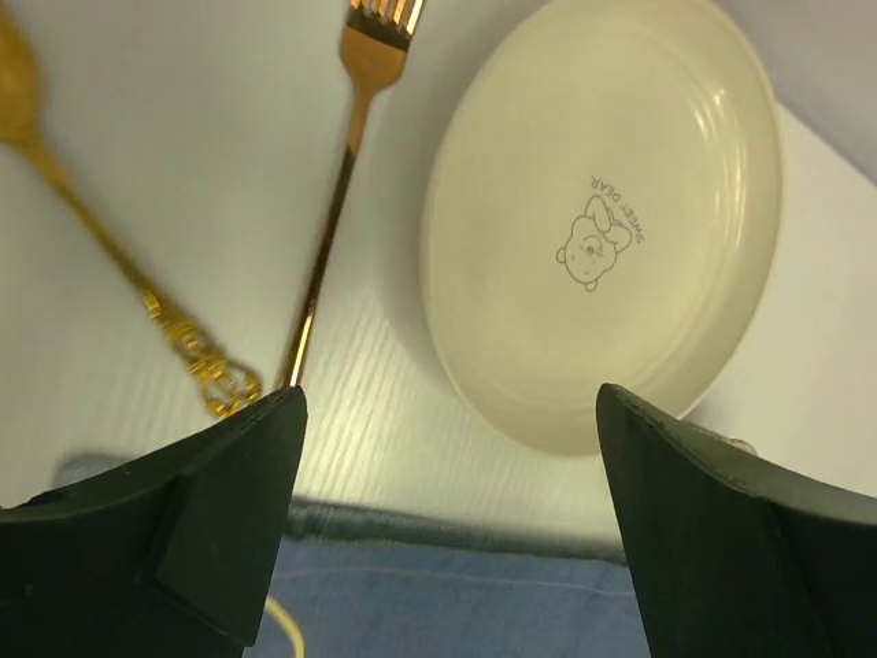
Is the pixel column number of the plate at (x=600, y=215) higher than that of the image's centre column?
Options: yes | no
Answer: yes
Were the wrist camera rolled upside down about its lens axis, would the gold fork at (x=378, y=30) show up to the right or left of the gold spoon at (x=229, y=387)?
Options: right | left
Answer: left
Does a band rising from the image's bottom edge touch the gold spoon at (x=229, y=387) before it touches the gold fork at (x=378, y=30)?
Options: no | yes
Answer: yes
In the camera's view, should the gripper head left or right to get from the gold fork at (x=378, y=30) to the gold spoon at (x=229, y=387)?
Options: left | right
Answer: left
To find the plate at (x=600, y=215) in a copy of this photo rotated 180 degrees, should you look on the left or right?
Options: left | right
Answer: left
